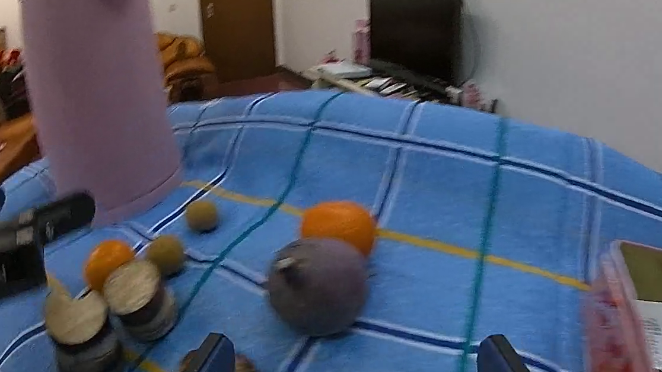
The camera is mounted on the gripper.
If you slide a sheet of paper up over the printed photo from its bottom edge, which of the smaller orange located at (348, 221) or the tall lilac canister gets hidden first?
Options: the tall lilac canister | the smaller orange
the smaller orange
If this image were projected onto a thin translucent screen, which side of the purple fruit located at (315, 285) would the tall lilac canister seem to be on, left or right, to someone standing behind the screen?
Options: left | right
right
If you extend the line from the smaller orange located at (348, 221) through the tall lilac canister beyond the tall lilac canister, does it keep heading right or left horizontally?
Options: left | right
left
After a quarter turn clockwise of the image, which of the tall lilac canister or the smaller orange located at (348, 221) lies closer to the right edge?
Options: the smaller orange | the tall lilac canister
the tall lilac canister
